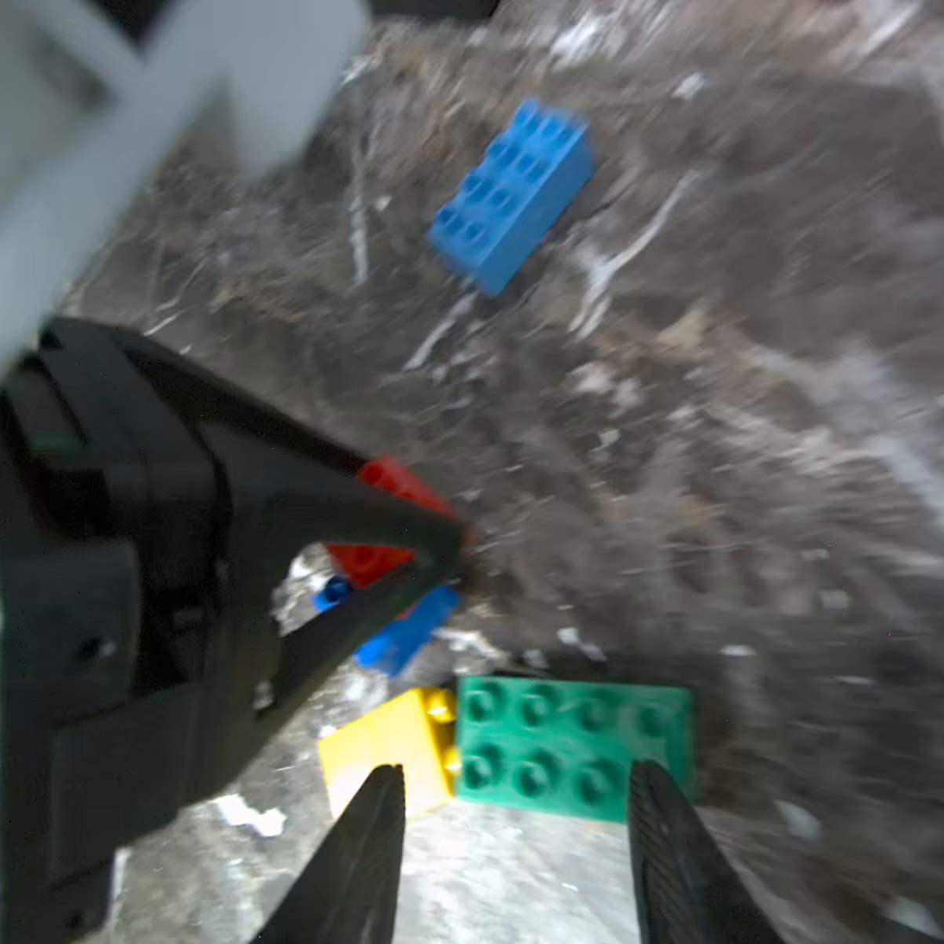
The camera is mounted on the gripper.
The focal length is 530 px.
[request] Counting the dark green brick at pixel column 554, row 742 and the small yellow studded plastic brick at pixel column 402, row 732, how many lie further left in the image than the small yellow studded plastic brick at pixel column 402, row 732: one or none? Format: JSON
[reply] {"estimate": "none"}
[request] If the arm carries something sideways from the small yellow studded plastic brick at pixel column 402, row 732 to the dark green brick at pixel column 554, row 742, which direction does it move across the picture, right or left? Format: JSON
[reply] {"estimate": "right"}
